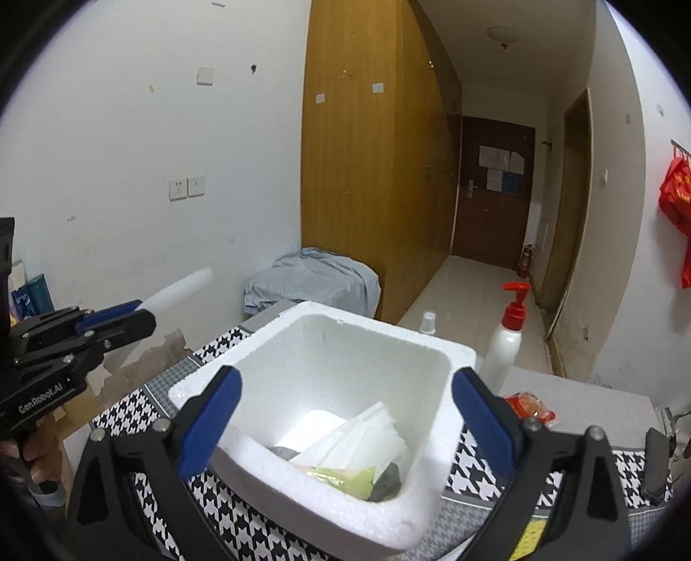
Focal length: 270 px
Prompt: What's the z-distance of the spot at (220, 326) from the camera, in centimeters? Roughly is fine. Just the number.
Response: 125

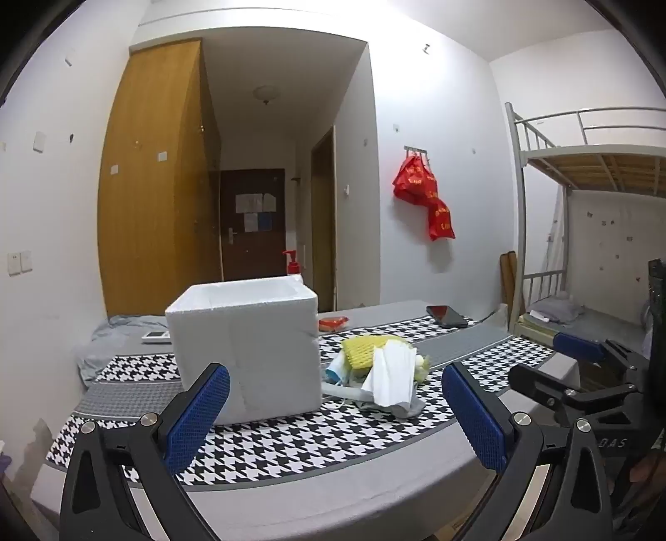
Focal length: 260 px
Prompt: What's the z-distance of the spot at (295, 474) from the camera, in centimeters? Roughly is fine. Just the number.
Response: 21

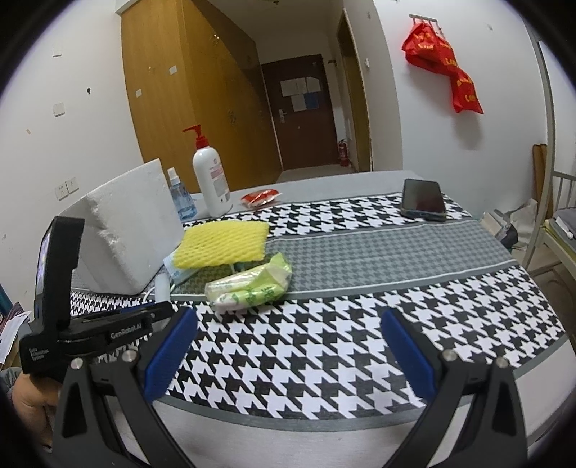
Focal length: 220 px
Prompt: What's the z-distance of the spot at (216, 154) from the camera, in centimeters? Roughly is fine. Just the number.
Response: 41

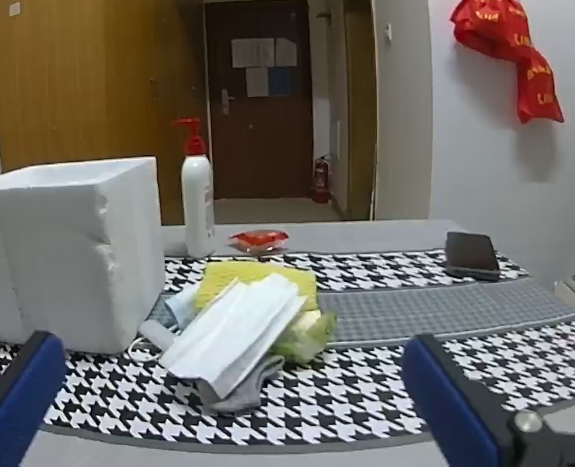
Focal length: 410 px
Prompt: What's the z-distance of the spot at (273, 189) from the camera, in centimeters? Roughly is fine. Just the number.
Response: 416

